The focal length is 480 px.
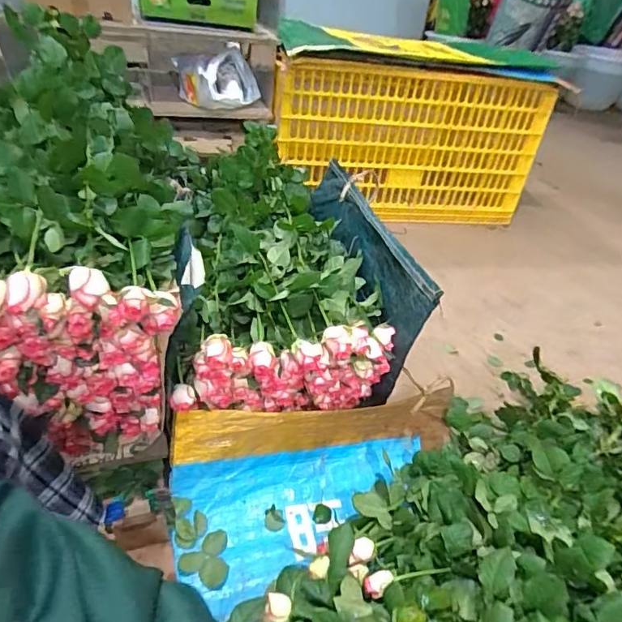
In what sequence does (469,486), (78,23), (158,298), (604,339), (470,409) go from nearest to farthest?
(158,298), (469,486), (78,23), (470,409), (604,339)

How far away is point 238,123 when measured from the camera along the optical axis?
1.688 metres

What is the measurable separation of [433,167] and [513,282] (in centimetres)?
62.1

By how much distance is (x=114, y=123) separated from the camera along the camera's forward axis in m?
0.837

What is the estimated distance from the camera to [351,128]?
1.752m

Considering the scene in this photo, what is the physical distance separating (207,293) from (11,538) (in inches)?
22.78

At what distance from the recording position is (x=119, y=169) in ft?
2.522

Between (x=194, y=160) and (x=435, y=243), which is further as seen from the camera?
(x=435, y=243)

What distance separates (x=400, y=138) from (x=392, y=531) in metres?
1.452

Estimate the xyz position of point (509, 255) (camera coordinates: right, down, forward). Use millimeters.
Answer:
(817, -224, 1985)

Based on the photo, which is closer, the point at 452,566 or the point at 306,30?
the point at 452,566

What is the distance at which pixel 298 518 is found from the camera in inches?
33.52

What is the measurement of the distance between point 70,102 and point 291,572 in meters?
0.880

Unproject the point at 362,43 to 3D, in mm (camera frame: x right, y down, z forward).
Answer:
(178, -932, 1705)

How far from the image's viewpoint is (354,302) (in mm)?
914

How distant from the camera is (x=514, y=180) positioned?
6.677 feet

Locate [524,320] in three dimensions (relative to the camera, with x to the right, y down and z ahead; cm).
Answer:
(64.8, 3.1, 146.0)

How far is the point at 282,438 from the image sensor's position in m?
0.856

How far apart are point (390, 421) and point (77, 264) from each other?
0.615 meters

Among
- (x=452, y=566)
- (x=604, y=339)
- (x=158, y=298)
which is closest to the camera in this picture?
(x=158, y=298)

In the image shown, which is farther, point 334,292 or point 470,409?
point 470,409

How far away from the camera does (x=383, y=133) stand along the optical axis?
5.878 feet

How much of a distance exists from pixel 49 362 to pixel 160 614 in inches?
16.17
